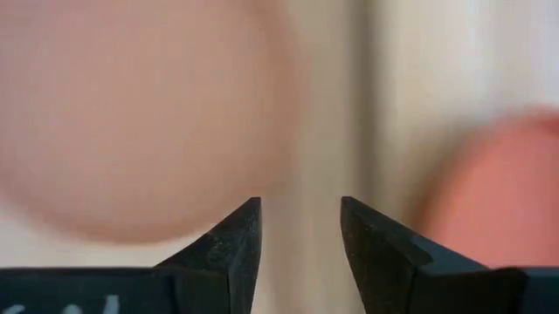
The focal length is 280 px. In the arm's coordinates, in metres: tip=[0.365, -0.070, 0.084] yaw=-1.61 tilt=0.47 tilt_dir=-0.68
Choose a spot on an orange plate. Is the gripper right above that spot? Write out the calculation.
Orange plate: pixel (498, 183)
Going straight down, the gripper lands at: (255, 187)
Error right in the picture ~ 0.175 m
Error up in the picture ~ 0.002 m
Picture right, in the arm's axes = (cos(yaw), sin(yaw)) = (cos(-1.61), sin(-1.61)) = (-0.039, -0.999)
Picture up, in the arm's axes = (-sin(yaw), cos(yaw)) = (0.999, -0.039)
Move = error right * picture right + error up * picture up = 0.175 * (-0.039, -0.999) + 0.002 * (0.999, -0.039) = (-0.005, -0.175) m
Target = tip + move = (0.365, -0.070) + (-0.005, -0.175) = (0.360, -0.245) m
Distance to move = sqrt((-0.005)**2 + (-0.175)**2) = 0.175 m
Lined up (within 0.02 m)? 0.175 >= 0.02, so no
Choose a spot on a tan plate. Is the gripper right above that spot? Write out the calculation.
Tan plate: pixel (131, 113)
Going straight down, the gripper lands at: (255, 187)
Error right in the picture ~ -0.079 m
Error up in the picture ~ 0.046 m
Picture right, in the arm's axes = (cos(yaw), sin(yaw)) = (cos(-1.61), sin(-1.61)) = (-0.039, -0.999)
Picture up, in the arm's axes = (-sin(yaw), cos(yaw)) = (0.999, -0.039)
Move = error right * picture right + error up * picture up = -0.079 * (-0.039, -0.999) + 0.046 * (0.999, -0.039) = (0.049, 0.077) m
Target = tip + move = (0.365, -0.070) + (0.049, 0.077) = (0.414, 0.007) m
Distance to move = sqrt(0.049**2 + 0.077**2) = 0.091 m
Lined up (within 0.02 m)? 0.091 >= 0.02, so no
